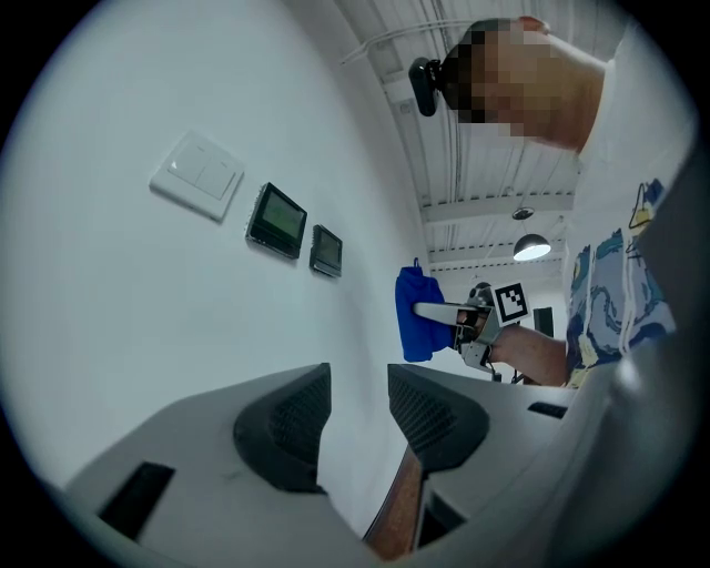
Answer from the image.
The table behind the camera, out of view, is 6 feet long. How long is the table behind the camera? 6 feet
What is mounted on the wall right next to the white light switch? A small dark-framed panel with a greenish screen is next to the light switch.
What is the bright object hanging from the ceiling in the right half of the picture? It is a dome-shaped pendant lamp.
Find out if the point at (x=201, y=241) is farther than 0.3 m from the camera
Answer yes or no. no
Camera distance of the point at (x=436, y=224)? About 2.486 m.
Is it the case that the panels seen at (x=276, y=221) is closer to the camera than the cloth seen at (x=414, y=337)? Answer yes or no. yes
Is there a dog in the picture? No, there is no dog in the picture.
